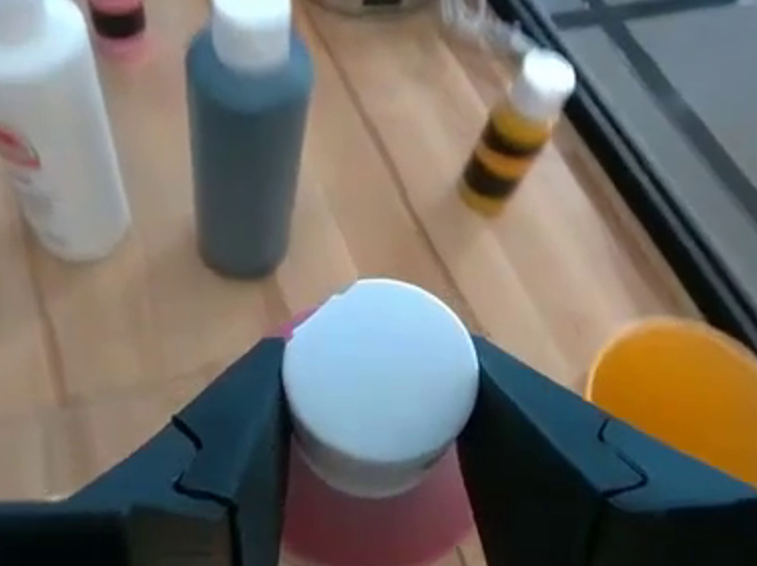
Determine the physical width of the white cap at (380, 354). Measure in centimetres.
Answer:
2.6
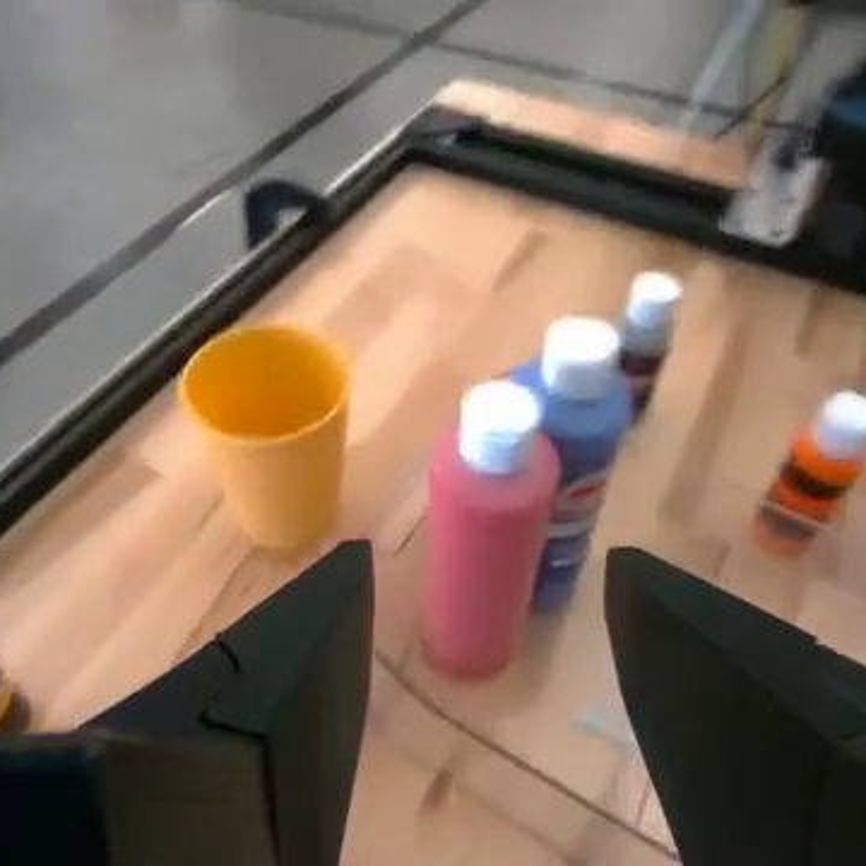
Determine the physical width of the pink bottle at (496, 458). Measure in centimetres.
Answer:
4.6
